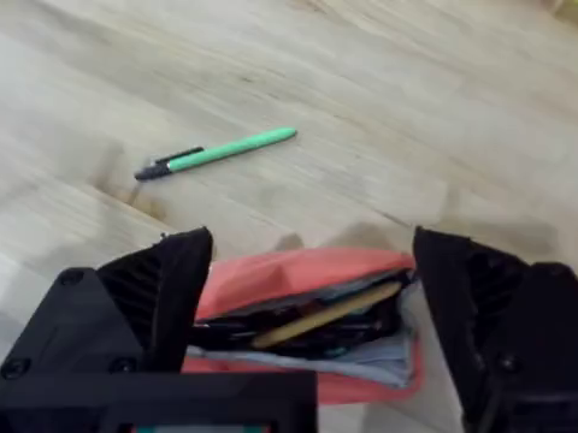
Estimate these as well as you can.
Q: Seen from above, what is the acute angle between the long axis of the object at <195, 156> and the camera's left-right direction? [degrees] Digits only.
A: 15
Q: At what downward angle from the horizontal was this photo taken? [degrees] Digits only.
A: 80
